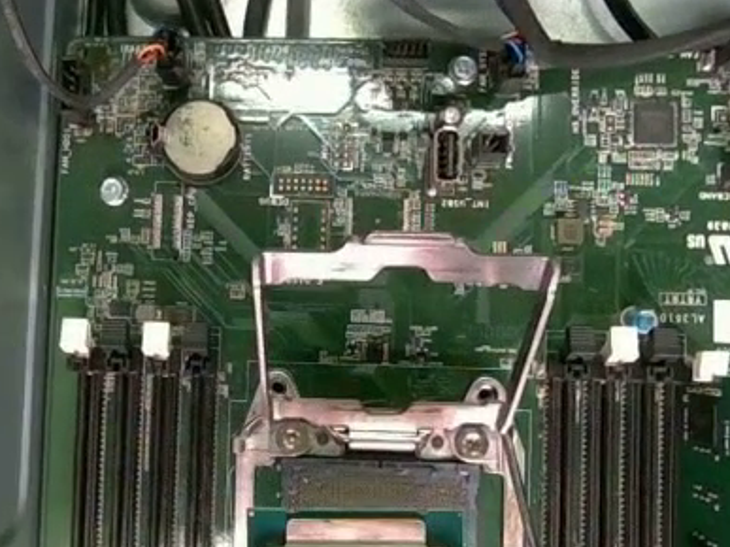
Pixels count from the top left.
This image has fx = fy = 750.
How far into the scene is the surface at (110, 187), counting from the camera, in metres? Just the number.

0.200

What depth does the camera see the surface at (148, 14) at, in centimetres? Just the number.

22.2

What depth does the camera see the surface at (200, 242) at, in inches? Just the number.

7.9

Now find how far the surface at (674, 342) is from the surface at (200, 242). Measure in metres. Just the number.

0.123

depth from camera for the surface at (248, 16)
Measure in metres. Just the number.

0.221

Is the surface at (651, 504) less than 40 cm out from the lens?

yes

